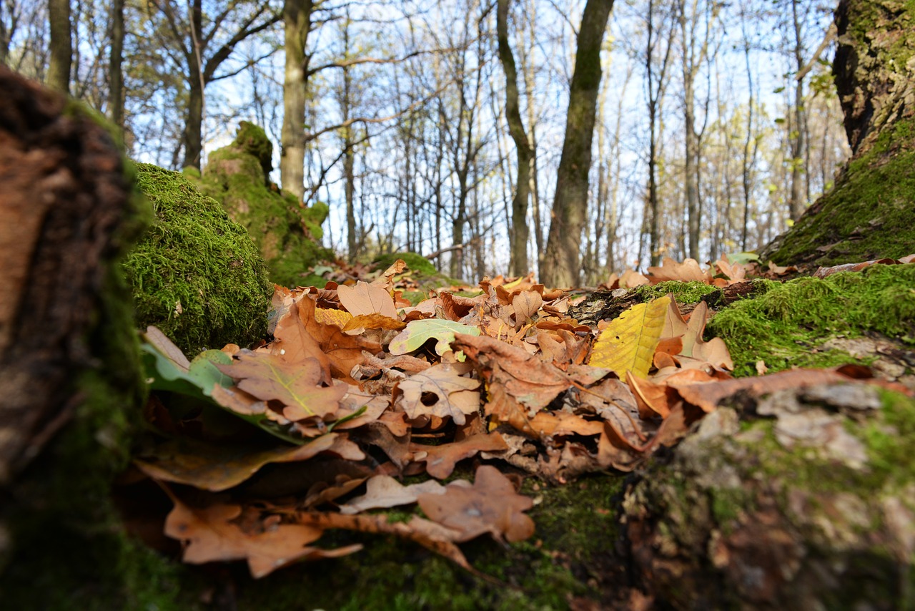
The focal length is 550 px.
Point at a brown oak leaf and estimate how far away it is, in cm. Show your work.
Position in the image: (286, 384)
Endpoints: (217, 365), (339, 403)
Apparent size = sqrt((339 - 217)**2 + (403 - 365)**2) = 128 px
Physical size ~ 8.9 cm
Depth = focal length * physical size / apparent size = 550 * 8.9 / 128 = 38.2 cm
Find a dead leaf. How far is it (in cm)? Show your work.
Position in the image: (221, 461)
Endpoints: (137, 466), (360, 451)
Apparent size = sqrt((360 - 137)**2 + (466 - 451)**2) = 224 px
Physical size ~ 12.8 cm
Depth = focal length * physical size / apparent size = 550 * 12.8 / 224 = 31.4 cm
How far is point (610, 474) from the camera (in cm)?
35.7
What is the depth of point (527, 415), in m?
0.390
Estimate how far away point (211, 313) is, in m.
0.514
